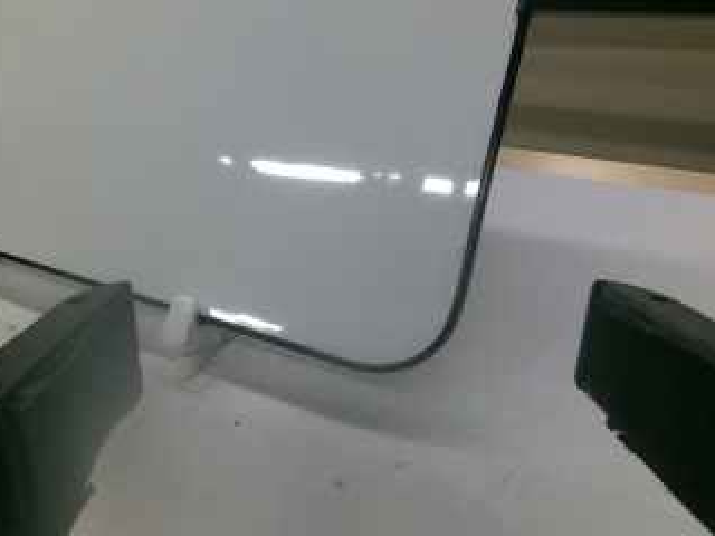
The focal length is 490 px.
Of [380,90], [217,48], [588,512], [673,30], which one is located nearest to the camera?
[588,512]

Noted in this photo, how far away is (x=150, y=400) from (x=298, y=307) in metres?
0.074

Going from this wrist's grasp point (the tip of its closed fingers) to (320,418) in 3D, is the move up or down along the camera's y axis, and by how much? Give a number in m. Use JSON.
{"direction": "down", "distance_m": 0.052}

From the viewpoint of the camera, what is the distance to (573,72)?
1271 mm

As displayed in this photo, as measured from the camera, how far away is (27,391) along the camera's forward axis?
0.186 ft

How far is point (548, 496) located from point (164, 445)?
0.443 ft

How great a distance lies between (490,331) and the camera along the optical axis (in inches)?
9.15

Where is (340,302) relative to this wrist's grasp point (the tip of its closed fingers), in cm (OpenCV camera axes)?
(-0.5, 0.6, 6.7)

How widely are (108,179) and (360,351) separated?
14.1 centimetres

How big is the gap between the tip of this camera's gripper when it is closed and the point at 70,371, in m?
0.062

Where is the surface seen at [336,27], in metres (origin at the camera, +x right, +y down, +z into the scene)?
(-0.009, -0.097, 0.195)

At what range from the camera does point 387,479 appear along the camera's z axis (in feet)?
0.553

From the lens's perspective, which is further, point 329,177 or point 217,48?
point 217,48

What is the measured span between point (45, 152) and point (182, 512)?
184mm

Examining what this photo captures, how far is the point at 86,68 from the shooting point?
0.748 feet

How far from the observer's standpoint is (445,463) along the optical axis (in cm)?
17.4

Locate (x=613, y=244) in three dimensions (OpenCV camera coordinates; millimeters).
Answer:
(149, -14, 298)

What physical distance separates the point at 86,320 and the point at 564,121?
1446mm

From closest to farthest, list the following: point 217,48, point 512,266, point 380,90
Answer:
point 380,90
point 217,48
point 512,266

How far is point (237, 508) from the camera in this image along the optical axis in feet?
0.515

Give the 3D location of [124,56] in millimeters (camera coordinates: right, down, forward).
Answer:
(-112, -101, 222)

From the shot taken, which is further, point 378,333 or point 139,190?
point 139,190

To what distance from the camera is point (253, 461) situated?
171 mm

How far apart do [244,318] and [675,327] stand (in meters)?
0.145

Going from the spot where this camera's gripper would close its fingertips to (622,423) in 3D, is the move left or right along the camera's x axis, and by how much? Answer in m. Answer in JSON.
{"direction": "right", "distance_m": 0.047}

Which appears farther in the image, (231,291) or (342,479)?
(231,291)

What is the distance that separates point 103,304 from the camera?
78 mm
